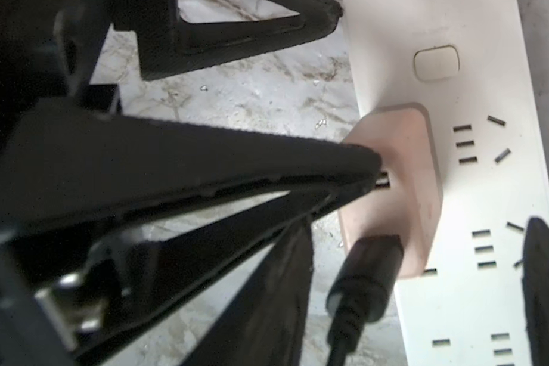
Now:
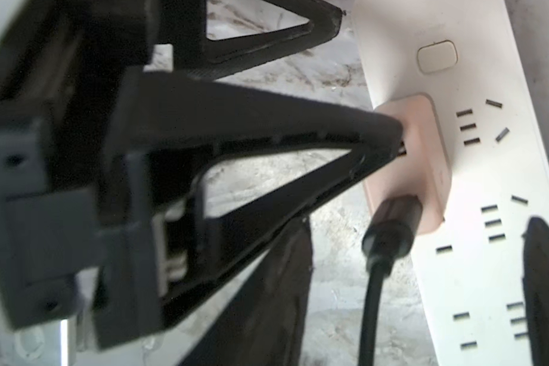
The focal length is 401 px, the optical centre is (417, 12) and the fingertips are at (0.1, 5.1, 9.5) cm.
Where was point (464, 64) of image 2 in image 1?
[466, 73]
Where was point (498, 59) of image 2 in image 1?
[504, 71]
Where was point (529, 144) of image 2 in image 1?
[532, 169]
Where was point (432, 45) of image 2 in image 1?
[431, 49]
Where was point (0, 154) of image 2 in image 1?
out of view
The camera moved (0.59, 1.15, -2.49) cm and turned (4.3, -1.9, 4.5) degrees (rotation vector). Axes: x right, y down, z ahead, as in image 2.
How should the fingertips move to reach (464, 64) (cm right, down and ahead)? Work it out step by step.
Same point in image 1: (466, 73)
Lens distortion: small
Corrected for the turn = (466, 73) rotated by (-4.3, 1.9, -4.5) degrees = (486, 100)
Shift in y = 100 - 64 = 36 px
Pixels from centre = 100 - 12 = 88 px
Depth = (focal length * move down - pixels from centre * move ahead) / shift = (401 * 1.15 - 88 * (-2.49)) / 36 = (461.15 - (-219.12)) / 36 = 680.27 / 36 = 18.9 cm
Right of the camera ≈ 2.2 cm
Down from the camera ≈ 2.2 cm
From the fingertips = (right, down, depth) - fingertips = (2.2, 2.2, 18.9) - (0.1, 5.1, 9.5) = (2.1, -2.9, 9.4) cm
Would closing now pinch that exact spot? no
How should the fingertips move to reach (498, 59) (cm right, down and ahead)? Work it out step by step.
Same point in image 1: (504, 71)
Lens distortion: small
Corrected for the turn = (504, 71) rotated by (-4.3, 1.9, -4.5) degrees = (525, 95)
Shift in y = 95 - 59 = 36 px
Pixels from centre = 95 - 12 = 83 px
Depth = (focal length * move down - pixels from centre * move ahead) / shift = (401 * 1.15 - 83 * (-2.49)) / 36 = (461.15 - (-206.67)) / 36 = 667.82 / 36 = 18.6 cm
Right of the camera ≈ 3.8 cm
Down from the camera ≈ 2.0 cm
From the fingertips = (right, down, depth) - fingertips = (3.8, 2.0, 18.6) - (0.1, 5.1, 9.5) = (3.7, -3.1, 9.1) cm
Would closing now pinch that exact spot? no
